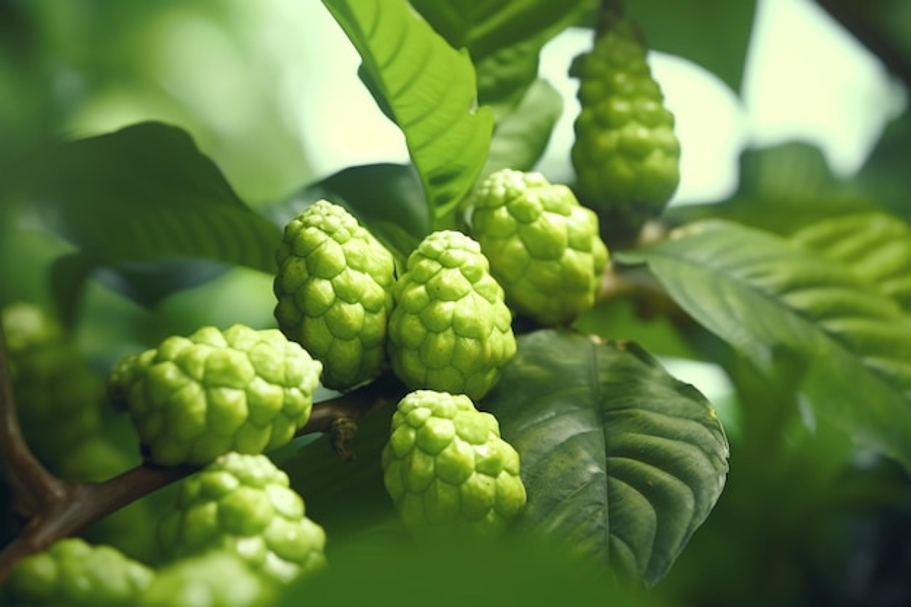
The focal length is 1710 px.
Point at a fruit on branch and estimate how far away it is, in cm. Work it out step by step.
Pixel: (623, 130)
Endpoints: (611, 18), (632, 227)
Size in pixels = √((632 - 611)² + (227 - 18)²) = 210 px
Real size ≈ 8.0 cm
Distance = focal length × real size / size in pixels = 1710 × 8.0 / 210 = 65.1 cm
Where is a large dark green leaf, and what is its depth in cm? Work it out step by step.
Pixel: (609, 450)
Endpoints: (521, 339), (684, 543)
Size in pixels = √((684 - 521)² + (543 - 339)²) = 261 px
Real size ≈ 8.3 cm
Distance = focal length × real size / size in pixels = 1710 × 8.3 / 261 = 54.4 cm
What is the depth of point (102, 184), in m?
0.647
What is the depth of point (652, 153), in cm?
64.8
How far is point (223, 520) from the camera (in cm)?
47.2
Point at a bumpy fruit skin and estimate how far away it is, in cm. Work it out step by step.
Pixel: (216, 393)
Endpoints: (117, 402), (317, 380)
Size in pixels = √((317 - 117)² + (402 - 380)²) = 201 px
Real size ≈ 5.9 cm
Distance = focal length × real size / size in pixels = 1710 × 5.9 / 201 = 50.2 cm
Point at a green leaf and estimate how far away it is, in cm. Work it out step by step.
Pixel: (144, 201)
Endpoints: (22, 166), (278, 236)
Size in pixels = √((278 - 22)² + (236 - 166)²) = 265 px
Real size ≈ 10.0 cm
Distance = focal length × real size / size in pixels = 1710 × 10.0 / 265 = 64.5 cm
